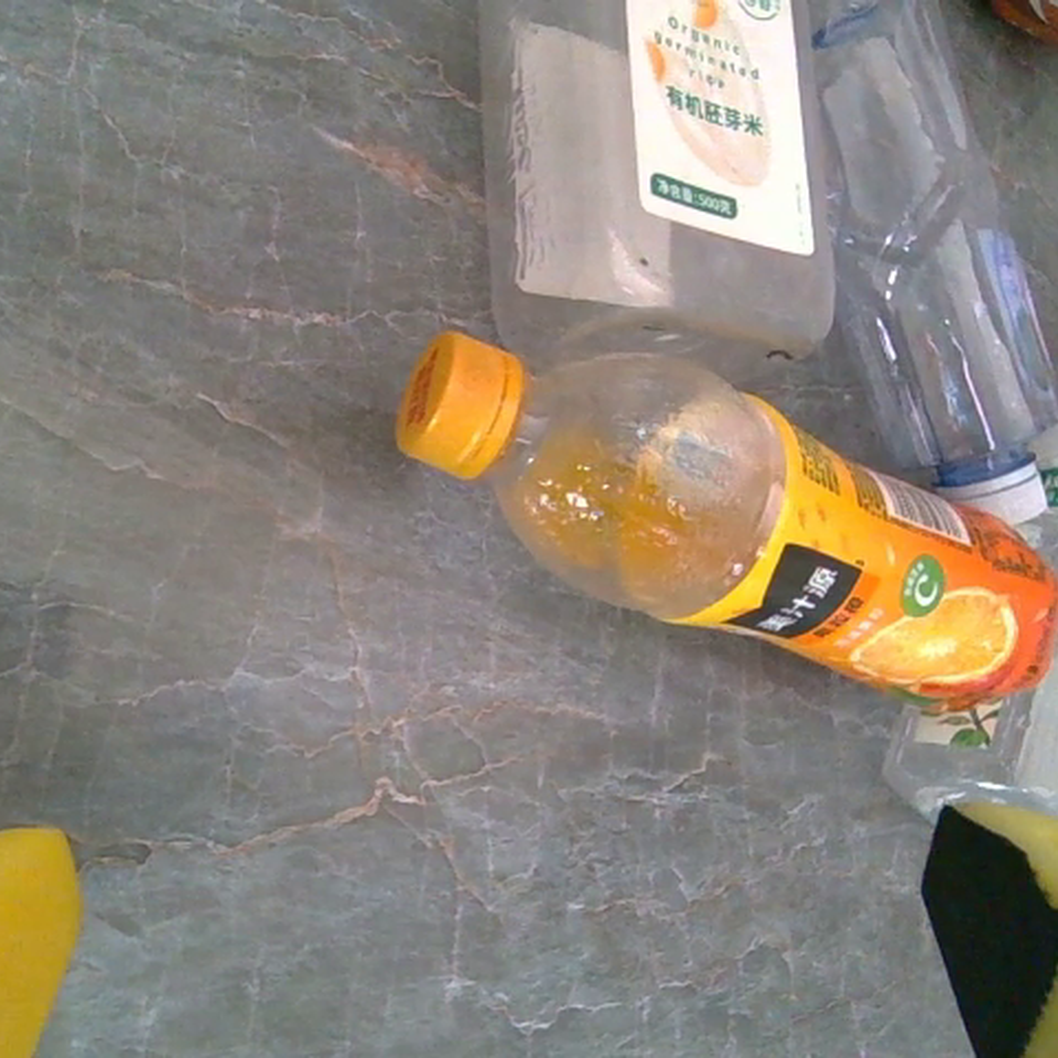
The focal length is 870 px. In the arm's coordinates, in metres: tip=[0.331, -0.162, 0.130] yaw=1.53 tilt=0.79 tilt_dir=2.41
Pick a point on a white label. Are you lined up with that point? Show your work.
White label: at (715, 87)
Where the gripper would land if lowered vertically: (220, 748)
Gap right in the picture ~ 0.107 m
Gap up in the picture ~ 0.165 m
Picture right, in the arm's axes = (cos(yaw), sin(yaw)) = (cos(1.53), sin(1.53)) = (0.041, 0.999)
Picture up, in the arm's axes = (-sin(yaw), cos(yaw)) = (-0.999, 0.041)
Move = gap right * picture right + gap up * picture up = 0.107 * (0.041, 0.999) + 0.165 * (-0.999, 0.041) = (-0.160, 0.114) m
Target = tip + move = (0.331, -0.162) + (-0.160, 0.114) = (0.171, -0.048) m
Length of the move = sqrt((-0.160)**2 + 0.114**2) = 0.196 m
Lined up (within 0.02 m)? 0.196 >= 0.02, so no
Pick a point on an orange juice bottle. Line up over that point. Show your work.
Orange juice bottle: at (653, 483)
Where the gripper would land if lowered vertically: (220, 748)
Gap right in the picture ~ 0.079 m
Gap up in the picture ~ 0.057 m
Picture right, in the arm's axes = (cos(yaw), sin(yaw)) = (cos(1.53), sin(1.53)) = (0.041, 0.999)
Picture up, in the arm's axes = (-sin(yaw), cos(yaw)) = (-0.999, 0.041)
Move = gap right * picture right + gap up * picture up = 0.079 * (0.041, 0.999) + 0.057 * (-0.999, 0.041) = (-0.054, 0.081) m
Target = tip + move = (0.331, -0.162) + (-0.054, 0.081) = (0.277, -0.081) m
Length of the move = sqrt((-0.054)**2 + 0.081**2) = 0.097 m
Lined up before moving (within 0.02 m)? 0.097 >= 0.02, so no
